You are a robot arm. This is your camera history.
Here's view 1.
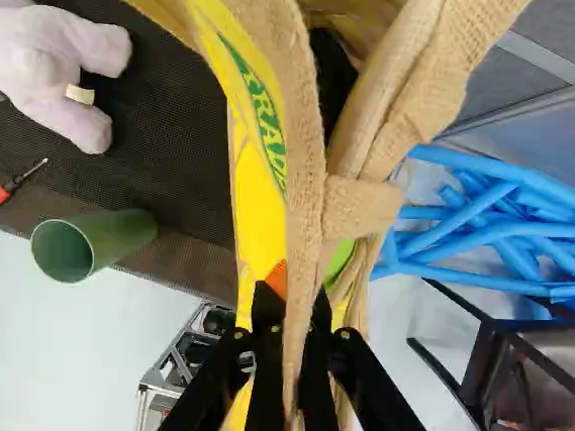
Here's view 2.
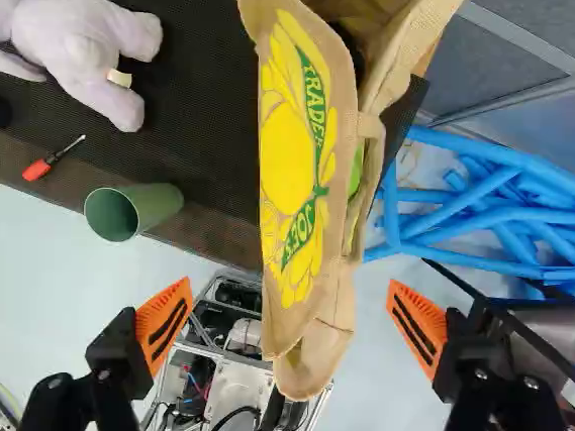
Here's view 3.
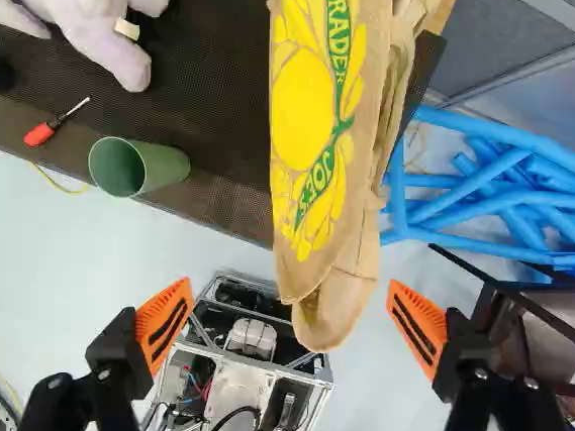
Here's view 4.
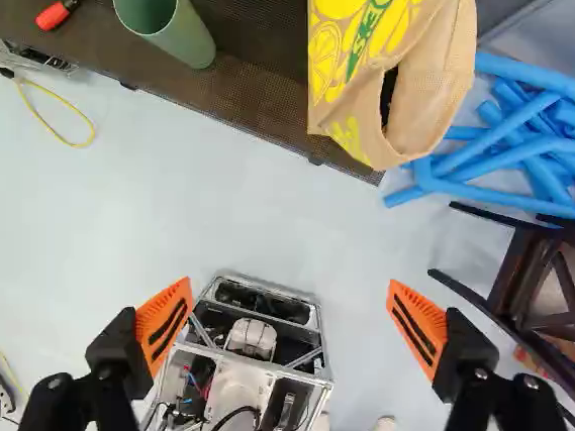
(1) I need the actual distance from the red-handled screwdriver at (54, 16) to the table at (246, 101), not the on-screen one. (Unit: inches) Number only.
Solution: 15.2
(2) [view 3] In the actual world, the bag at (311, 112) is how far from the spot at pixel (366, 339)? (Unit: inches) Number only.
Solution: 53.0
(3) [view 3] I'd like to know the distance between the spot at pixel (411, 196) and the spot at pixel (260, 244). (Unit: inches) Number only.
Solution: 34.6
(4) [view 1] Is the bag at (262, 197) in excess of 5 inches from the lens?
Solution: Yep
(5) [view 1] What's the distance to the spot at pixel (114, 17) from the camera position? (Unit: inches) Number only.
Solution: 16.3
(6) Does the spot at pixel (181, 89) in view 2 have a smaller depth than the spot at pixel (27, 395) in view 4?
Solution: Yep
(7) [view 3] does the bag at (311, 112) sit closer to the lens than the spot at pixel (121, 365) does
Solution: Nope
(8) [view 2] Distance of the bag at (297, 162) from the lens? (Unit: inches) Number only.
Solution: 13.9
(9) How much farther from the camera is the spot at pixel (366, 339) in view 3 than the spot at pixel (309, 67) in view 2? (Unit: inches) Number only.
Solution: 41.4
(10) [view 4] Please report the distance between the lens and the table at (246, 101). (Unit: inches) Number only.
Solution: 19.4
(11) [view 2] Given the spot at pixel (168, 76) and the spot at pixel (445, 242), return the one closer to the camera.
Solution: spot at pixel (168, 76)
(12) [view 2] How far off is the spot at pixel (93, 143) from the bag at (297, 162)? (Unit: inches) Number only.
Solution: 18.0
